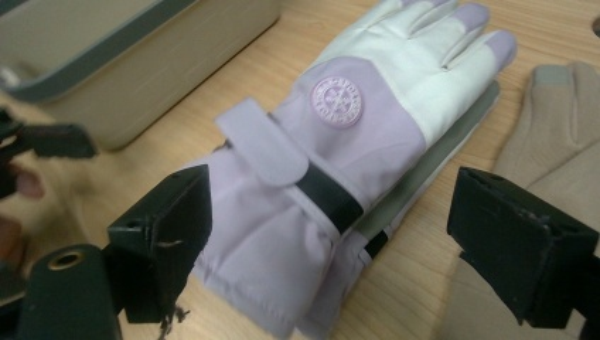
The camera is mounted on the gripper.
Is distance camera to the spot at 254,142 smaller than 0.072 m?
No
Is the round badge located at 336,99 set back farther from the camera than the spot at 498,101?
No
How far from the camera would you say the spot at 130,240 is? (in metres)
From the viewpoint of this photo, the spot at 130,240 is 0.062 m away.
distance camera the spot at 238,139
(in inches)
The spot at 238,139 lies at roughly 6.4 in from the camera.
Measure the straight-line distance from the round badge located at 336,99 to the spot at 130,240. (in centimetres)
Taking depth into account, the round badge located at 336,99 and the spot at 130,240 are 12.5 cm apart.
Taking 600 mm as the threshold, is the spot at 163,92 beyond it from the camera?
No
